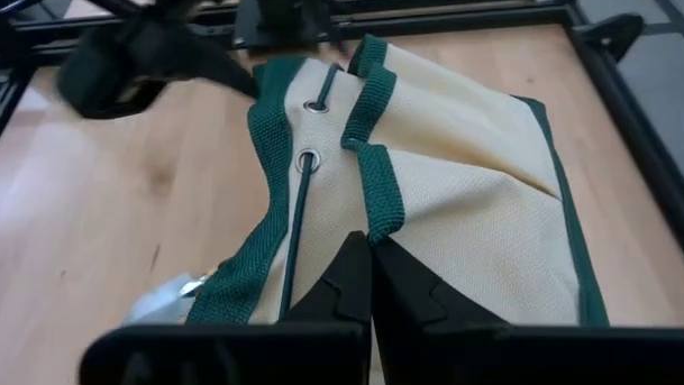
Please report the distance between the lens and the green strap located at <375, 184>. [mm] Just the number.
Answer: 126
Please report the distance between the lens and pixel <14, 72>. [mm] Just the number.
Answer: 473
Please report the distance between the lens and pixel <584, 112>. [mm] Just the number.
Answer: 398
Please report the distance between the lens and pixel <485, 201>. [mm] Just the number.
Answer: 140
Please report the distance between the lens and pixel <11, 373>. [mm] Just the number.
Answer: 301
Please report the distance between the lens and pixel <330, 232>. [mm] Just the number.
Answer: 135
